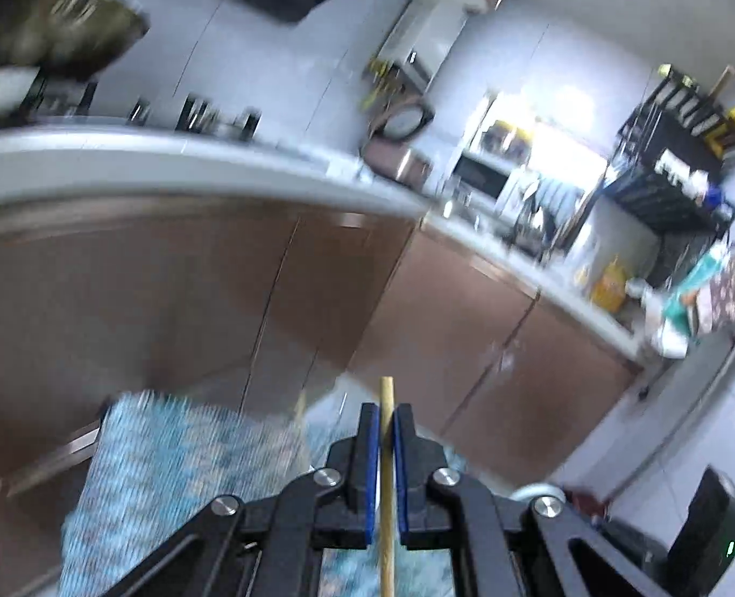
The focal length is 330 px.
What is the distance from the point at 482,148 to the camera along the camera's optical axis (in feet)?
4.561

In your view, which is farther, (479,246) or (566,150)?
(566,150)

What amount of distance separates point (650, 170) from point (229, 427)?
1.213 metres

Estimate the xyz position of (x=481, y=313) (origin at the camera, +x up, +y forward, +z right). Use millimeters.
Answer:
(-44, 1008, 361)

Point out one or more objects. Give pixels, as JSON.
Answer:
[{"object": "bamboo chopstick", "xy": [387, 512]}]

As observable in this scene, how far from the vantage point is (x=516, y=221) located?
1345 mm

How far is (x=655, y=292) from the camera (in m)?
0.718

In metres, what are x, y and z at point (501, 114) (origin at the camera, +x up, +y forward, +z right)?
(0.924, 1.350, 0.635)

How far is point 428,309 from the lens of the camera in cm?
108.9

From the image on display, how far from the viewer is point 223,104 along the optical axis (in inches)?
31.05

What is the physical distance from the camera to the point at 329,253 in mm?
688

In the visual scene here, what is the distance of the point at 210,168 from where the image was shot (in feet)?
1.056

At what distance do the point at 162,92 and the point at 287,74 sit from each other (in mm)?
443

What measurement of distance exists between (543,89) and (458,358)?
138.1 cm

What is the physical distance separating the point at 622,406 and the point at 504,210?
0.962 metres

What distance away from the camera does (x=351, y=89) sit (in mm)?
1183

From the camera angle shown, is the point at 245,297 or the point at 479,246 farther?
the point at 479,246

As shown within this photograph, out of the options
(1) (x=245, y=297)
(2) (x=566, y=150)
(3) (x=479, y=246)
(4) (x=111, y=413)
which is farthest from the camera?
(2) (x=566, y=150)
